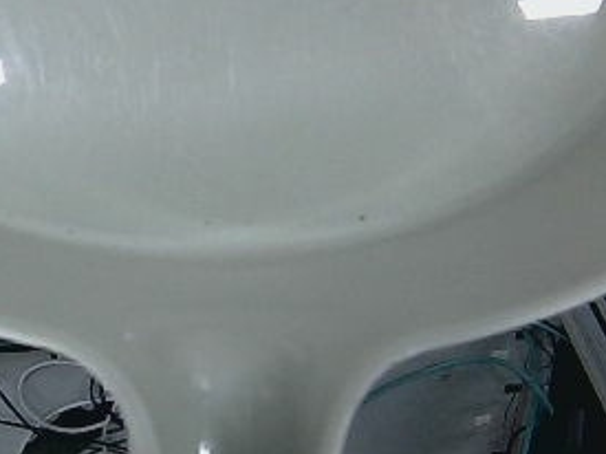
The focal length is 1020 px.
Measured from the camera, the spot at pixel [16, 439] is 153.9 cm away.
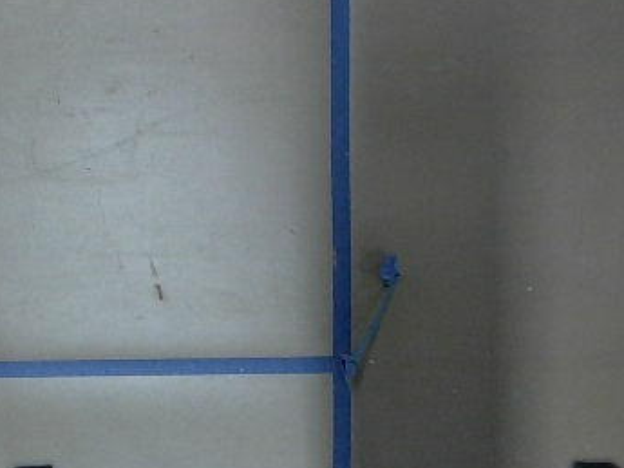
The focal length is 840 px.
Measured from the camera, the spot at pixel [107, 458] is 49.3 cm away.
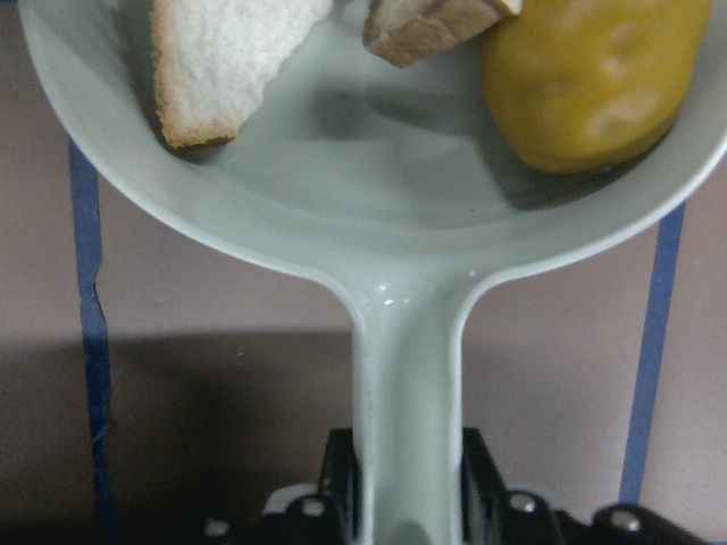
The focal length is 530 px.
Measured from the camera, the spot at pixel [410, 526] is 13.4 cm away.
